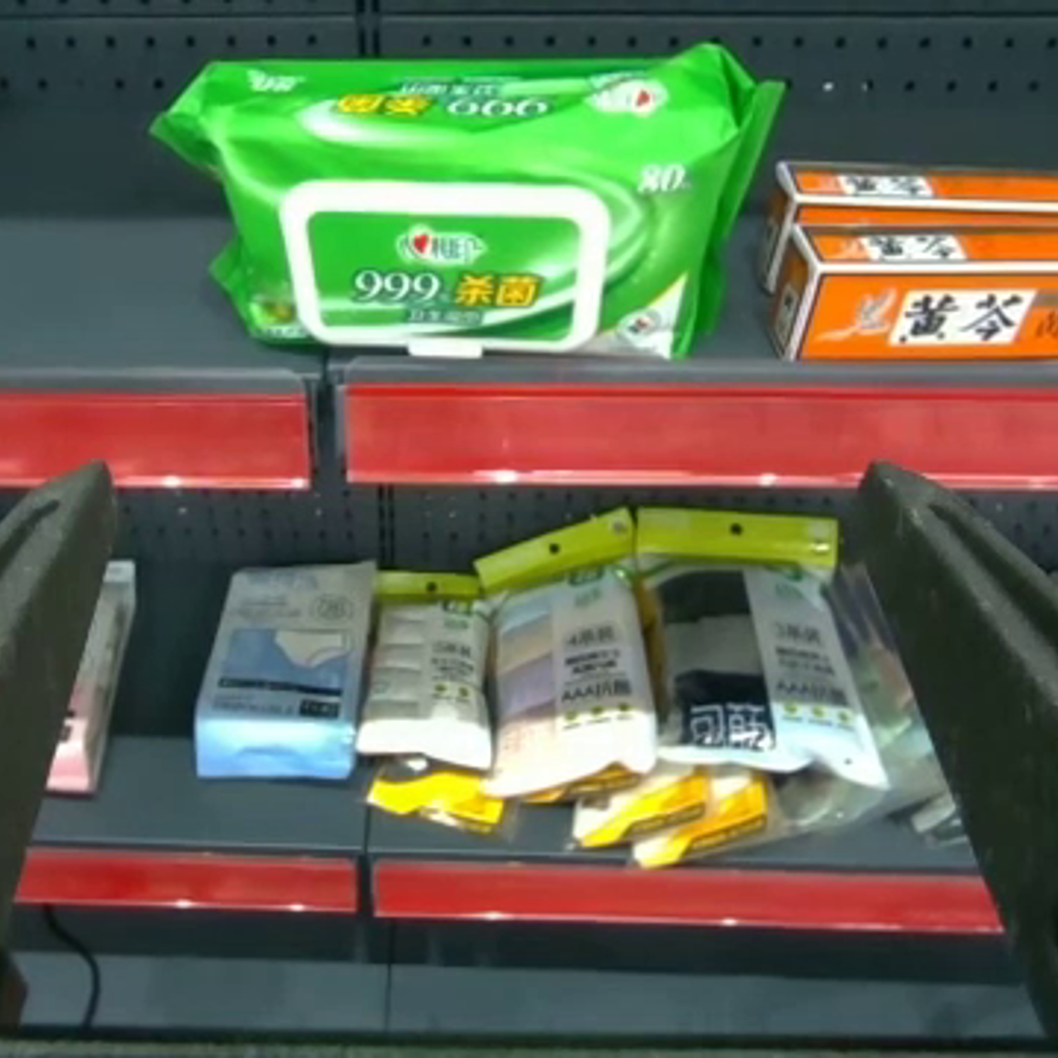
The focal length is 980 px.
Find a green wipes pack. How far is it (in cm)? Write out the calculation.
Location: (489, 204)
Endpoints: (236, 217), (741, 199)
Size in pixels = √((741 - 236)² + (217 - 199)²) = 505 px
True size ≈ 17.6 cm
Depth = focal length · true size / size in pixels = 980 · 17.6 / 505 = 34.2 cm
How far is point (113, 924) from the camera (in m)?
1.011
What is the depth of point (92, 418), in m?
0.388
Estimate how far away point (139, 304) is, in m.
0.436
